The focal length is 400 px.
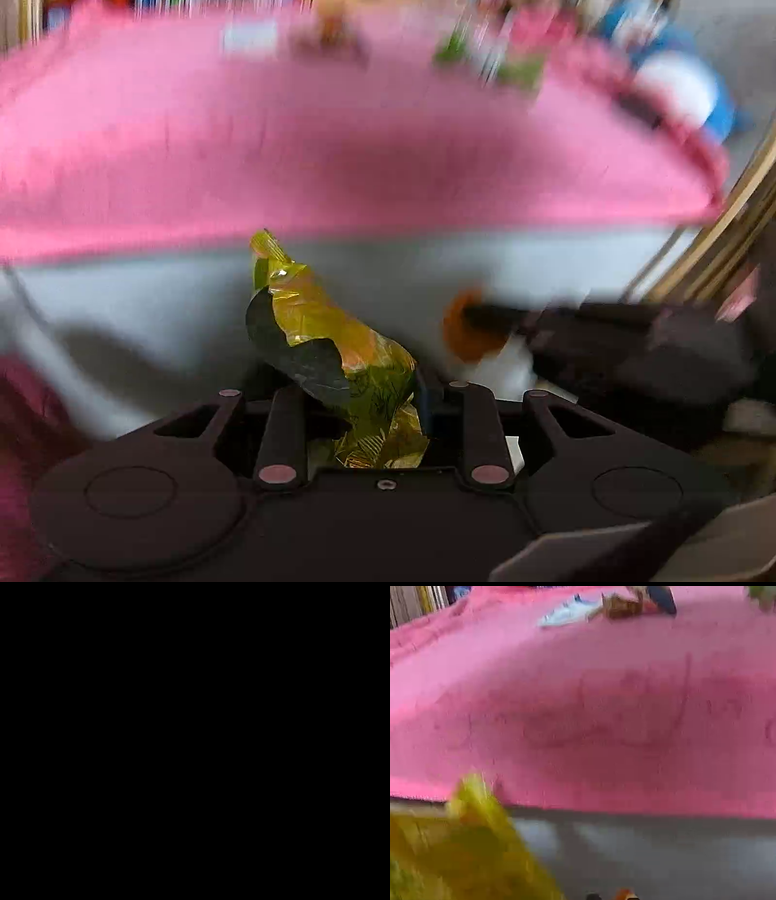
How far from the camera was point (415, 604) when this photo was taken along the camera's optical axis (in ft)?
2.727

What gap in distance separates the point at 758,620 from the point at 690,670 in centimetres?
11.7

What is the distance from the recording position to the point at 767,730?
0.181 metres

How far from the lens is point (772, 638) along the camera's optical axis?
8.72 inches

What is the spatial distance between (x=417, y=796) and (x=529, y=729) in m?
0.152

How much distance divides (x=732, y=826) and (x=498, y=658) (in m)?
0.236

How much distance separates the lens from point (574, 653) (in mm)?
282

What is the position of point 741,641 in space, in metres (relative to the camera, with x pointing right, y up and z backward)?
(0.092, 0.063, -0.225)

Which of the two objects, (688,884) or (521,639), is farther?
(521,639)

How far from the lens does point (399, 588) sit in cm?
78.0

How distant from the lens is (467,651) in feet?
1.446

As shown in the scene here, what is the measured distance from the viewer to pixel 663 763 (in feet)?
0.705

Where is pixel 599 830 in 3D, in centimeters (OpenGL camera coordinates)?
(1.4, -7.3, -33.5)

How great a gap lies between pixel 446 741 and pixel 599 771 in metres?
0.122

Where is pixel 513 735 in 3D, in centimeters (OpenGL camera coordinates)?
(-4.4, 0.6, -25.6)

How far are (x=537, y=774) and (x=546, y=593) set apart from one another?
631 millimetres

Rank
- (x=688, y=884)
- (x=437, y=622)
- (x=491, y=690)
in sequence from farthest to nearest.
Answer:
1. (x=437, y=622)
2. (x=688, y=884)
3. (x=491, y=690)

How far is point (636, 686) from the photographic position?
0.683 ft

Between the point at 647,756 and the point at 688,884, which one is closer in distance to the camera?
the point at 647,756

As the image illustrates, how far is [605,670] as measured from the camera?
0.740ft

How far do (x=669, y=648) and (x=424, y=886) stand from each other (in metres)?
0.189

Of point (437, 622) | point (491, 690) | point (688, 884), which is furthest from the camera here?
point (437, 622)

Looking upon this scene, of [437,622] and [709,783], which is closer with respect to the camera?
[709,783]
